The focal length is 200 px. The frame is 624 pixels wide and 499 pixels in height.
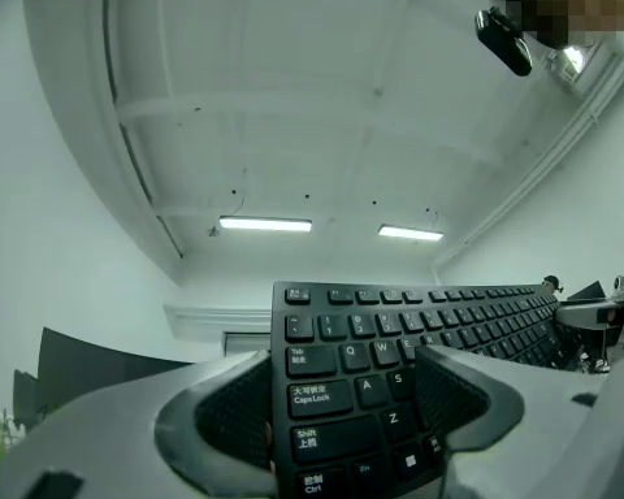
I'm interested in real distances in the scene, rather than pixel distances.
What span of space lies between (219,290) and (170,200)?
5.669 feet

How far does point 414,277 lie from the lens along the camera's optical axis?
12.563ft

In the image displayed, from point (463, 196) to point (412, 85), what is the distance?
7.433ft

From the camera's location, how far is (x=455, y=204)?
304.0 cm

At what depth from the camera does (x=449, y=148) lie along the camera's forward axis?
2.190m

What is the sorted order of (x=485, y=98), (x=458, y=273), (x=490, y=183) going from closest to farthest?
(x=485, y=98) → (x=490, y=183) → (x=458, y=273)

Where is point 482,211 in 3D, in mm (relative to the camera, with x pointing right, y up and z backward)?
(3333, 801, -2972)

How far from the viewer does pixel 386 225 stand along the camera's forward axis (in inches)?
104.85

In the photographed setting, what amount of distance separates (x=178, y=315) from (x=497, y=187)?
20.368ft

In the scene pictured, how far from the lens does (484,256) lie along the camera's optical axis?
283.6 cm

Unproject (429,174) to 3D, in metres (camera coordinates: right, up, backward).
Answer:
(1.775, 1.183, -2.587)

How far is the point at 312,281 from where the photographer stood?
3.684 meters

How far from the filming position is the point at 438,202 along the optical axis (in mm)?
3020

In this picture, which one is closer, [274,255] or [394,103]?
[394,103]

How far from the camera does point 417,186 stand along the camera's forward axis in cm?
278.9

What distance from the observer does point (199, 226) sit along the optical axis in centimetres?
336.5

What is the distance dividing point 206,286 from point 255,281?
37.05 inches

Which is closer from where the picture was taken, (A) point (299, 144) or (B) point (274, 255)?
(A) point (299, 144)

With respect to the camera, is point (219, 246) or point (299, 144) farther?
point (219, 246)

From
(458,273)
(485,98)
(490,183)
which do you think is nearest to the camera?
(485,98)

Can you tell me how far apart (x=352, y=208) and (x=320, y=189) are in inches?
25.28

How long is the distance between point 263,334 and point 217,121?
3.356m

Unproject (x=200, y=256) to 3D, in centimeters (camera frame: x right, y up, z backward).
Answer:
(-223.1, -13.3, -378.2)
